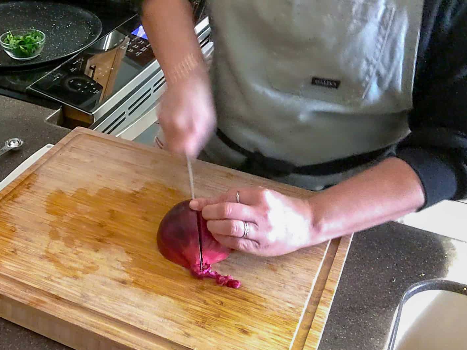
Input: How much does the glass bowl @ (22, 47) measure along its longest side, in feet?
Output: 0.3
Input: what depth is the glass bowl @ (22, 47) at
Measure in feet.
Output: 4.9
